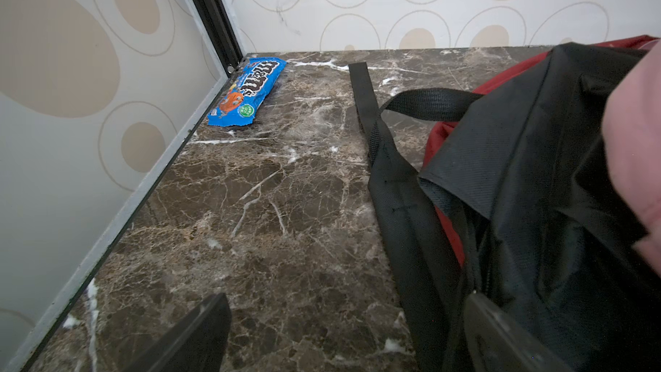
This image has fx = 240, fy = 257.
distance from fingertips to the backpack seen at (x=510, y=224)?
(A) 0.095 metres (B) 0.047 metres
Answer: A
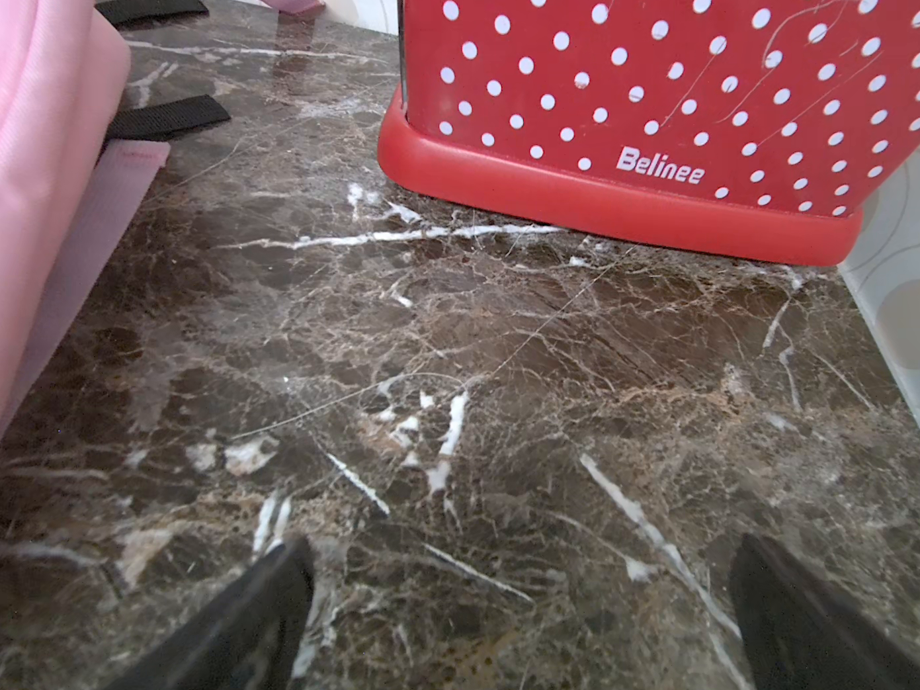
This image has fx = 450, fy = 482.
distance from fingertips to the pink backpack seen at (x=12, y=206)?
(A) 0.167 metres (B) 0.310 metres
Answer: A
